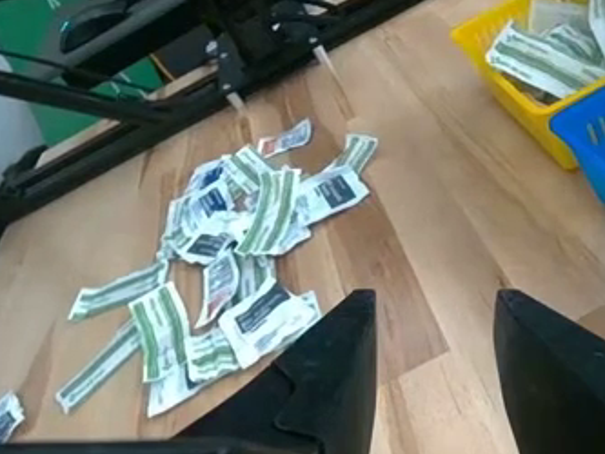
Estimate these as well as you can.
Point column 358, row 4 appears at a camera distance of 0.674 m.
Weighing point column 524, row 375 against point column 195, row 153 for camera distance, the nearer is point column 524, row 375.
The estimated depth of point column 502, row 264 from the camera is 0.309 m.
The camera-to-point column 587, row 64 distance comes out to 0.336 m.
